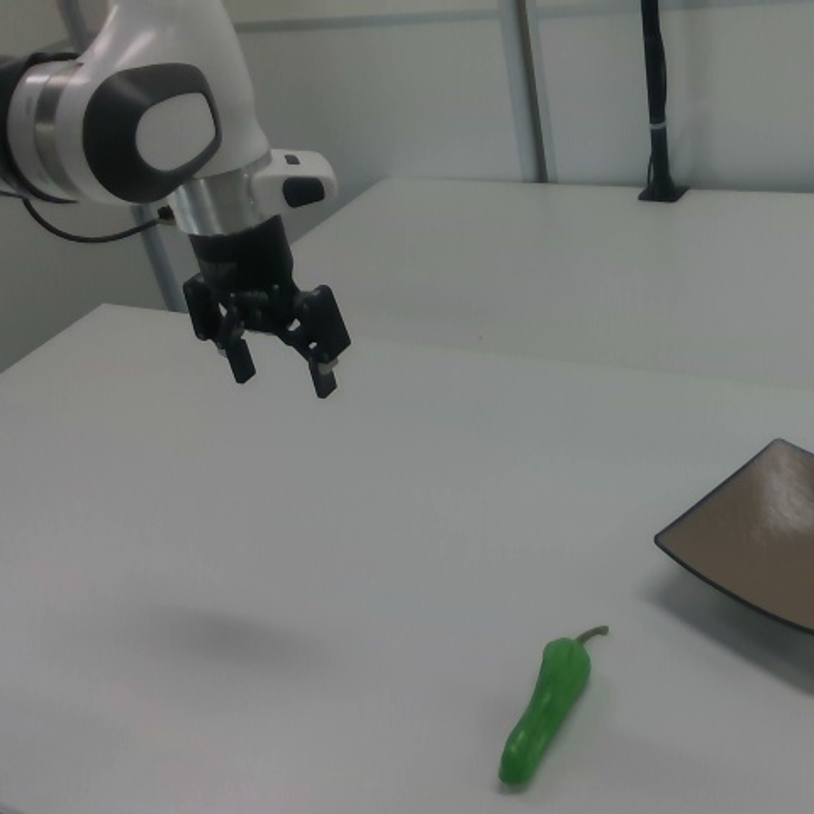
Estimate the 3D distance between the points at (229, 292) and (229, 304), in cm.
4.9
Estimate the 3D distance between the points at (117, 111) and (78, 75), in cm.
4.2
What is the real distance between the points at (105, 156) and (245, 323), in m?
0.238
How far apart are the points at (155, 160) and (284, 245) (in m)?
0.167
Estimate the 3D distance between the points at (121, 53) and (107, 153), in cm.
7.3
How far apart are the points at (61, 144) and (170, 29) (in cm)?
11.3
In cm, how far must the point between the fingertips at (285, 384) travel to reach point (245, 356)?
4.8
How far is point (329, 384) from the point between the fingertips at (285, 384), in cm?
5.8
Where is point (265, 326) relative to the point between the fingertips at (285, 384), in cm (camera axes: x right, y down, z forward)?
-0.6, -4.8, -5.1
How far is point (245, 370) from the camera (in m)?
0.948
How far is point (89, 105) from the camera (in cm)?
66.8
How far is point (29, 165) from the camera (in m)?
0.703
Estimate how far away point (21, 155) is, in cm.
70.0
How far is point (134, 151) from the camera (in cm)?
68.3
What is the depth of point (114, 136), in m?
0.674
